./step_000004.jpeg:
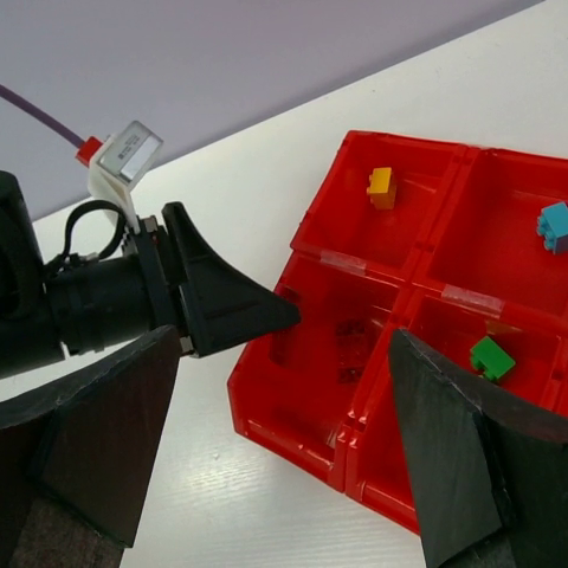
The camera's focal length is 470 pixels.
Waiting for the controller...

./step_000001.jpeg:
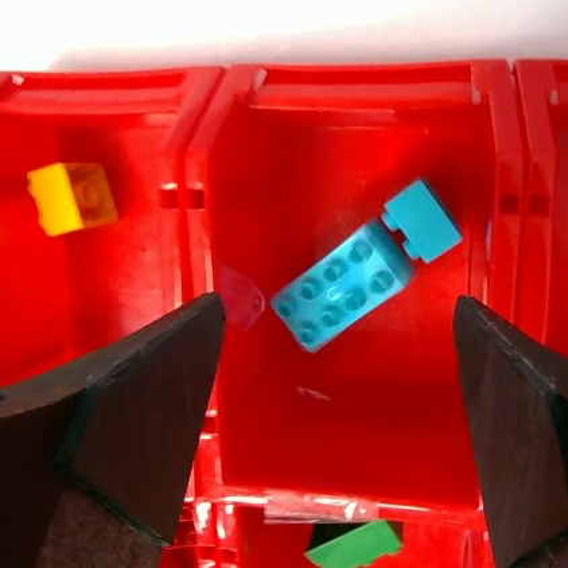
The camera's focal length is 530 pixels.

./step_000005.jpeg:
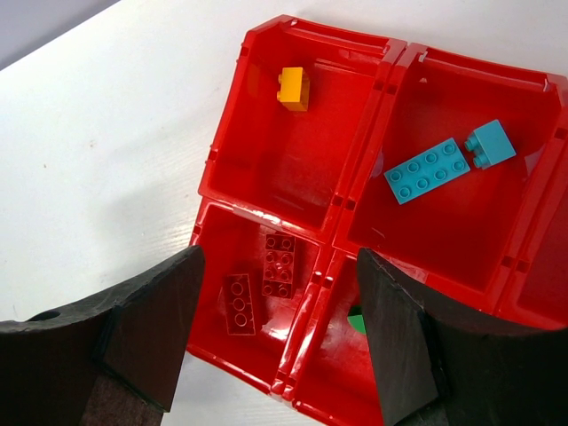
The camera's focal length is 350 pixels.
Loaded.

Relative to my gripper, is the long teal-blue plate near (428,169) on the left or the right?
right
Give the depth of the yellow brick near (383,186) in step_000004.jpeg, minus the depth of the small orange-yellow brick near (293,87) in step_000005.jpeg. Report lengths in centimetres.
16.2 centimeters
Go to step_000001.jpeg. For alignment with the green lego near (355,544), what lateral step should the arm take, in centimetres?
right by 0.6 centimeters
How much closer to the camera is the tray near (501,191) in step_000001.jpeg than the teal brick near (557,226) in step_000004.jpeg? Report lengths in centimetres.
21.2 centimeters
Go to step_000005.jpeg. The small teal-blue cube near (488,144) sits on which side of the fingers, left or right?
right
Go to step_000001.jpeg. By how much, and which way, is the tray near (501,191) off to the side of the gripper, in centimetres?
right by 5.4 centimeters
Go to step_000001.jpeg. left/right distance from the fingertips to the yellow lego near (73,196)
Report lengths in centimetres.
left by 12.9 centimeters
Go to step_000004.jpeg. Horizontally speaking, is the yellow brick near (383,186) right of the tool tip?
yep
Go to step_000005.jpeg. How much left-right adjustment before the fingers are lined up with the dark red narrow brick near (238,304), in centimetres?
left by 5.0 centimeters
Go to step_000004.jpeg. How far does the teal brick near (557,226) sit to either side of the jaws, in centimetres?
right by 22.2 centimeters
